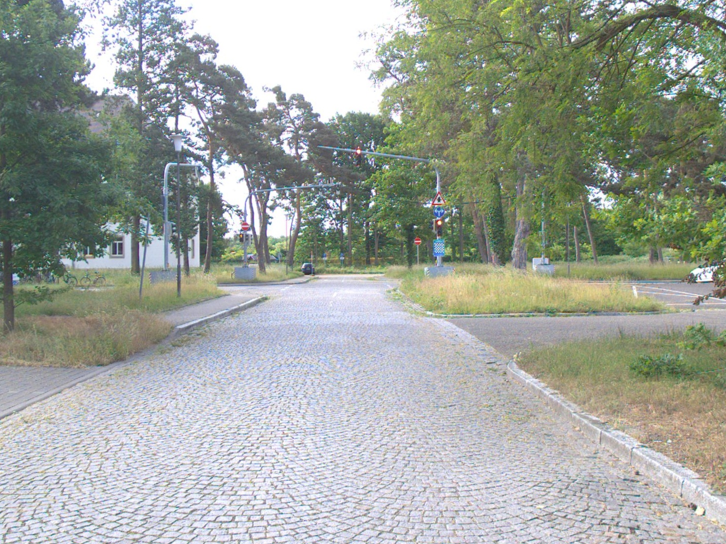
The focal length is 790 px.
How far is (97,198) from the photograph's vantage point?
15.1m

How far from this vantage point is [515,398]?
921 cm

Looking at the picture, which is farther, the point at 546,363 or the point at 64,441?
the point at 546,363

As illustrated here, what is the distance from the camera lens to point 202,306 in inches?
1045

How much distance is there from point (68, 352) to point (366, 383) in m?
5.80

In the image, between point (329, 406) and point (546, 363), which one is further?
point (546, 363)

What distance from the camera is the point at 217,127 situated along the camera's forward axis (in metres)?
59.7

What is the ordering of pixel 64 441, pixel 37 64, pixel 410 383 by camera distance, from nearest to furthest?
pixel 64 441 → pixel 410 383 → pixel 37 64

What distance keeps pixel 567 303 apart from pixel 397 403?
15355mm

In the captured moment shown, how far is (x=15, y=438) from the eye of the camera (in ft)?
24.3

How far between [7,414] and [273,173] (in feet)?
180

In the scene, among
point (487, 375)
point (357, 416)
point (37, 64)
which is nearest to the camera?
point (357, 416)

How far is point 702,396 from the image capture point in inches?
308

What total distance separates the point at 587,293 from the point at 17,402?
17854 millimetres

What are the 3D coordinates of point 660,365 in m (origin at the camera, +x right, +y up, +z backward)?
(3.34, -1.00, -8.91)

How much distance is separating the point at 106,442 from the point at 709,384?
19.6ft

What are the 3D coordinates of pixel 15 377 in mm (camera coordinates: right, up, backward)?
(-5076, -1461, -11645)

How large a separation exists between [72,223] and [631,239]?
9989 mm

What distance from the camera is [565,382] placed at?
9.26 meters

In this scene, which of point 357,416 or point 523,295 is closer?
point 357,416

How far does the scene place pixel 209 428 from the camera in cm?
744

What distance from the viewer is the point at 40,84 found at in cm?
1489

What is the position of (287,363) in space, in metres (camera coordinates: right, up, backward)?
(-1.12, -1.30, -11.86)
